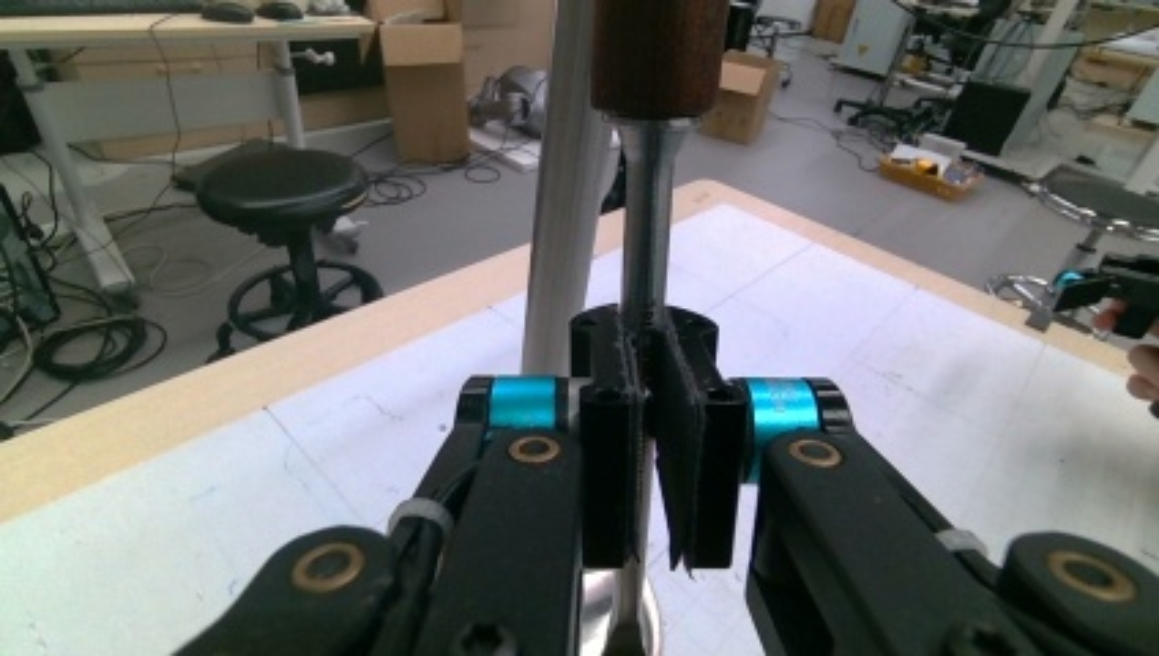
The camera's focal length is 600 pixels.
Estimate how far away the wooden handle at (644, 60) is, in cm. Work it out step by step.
True span ~ 1.9 cm
Opposite edges: (594, 60), (720, 60)
Apparent span = 720 - 594 = 126 px
Distance from the camera = focal length * true span / apparent span = 600 * 1.9 / 126 = 9.0 cm
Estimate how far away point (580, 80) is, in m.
0.14
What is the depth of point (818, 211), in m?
2.56
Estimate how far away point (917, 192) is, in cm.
289.3
